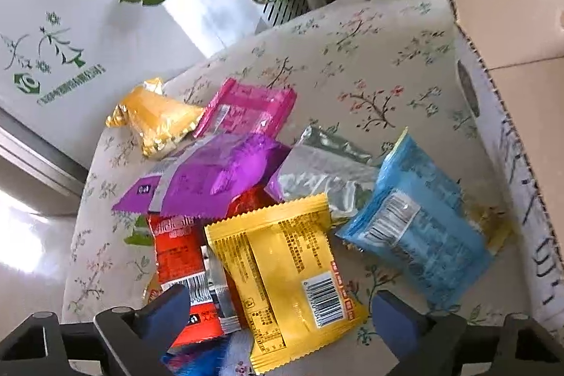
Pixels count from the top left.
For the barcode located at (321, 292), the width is 0.016 m.
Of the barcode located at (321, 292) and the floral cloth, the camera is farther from the floral cloth.
